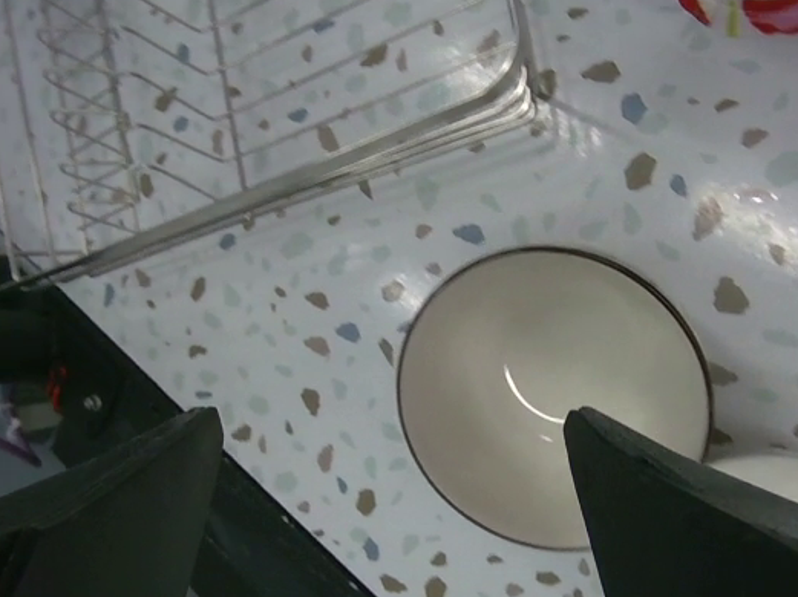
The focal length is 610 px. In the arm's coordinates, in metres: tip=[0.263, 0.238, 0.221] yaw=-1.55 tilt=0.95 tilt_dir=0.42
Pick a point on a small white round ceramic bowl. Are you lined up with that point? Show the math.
Small white round ceramic bowl: pixel (791, 476)
Spot straight below the gripper: (523, 381)
Error right in the picture ≈ 0.096 m
Error up in the picture ≈ -0.035 m
Picture right, in the arm's axes = (cos(yaw), sin(yaw)) = (cos(-1.55), sin(-1.55)) = (0.021, -1.000)
Picture up, in the arm's axes = (-sin(yaw), cos(yaw)) = (1.000, 0.021)
Move = error right * picture right + error up * picture up = 0.096 * (0.021, -1.000) + (-0.035) * (1.000, 0.021) = (-0.033, -0.097) m
Goal = tip + move = (0.263, 0.238) + (-0.033, -0.097) = (0.230, 0.141) m
Distance to move = sqrt((-0.033)^2 + (-0.097)^2) = 0.102 m
Lined up (within 0.02 m)? 0.102 >= 0.02, so no
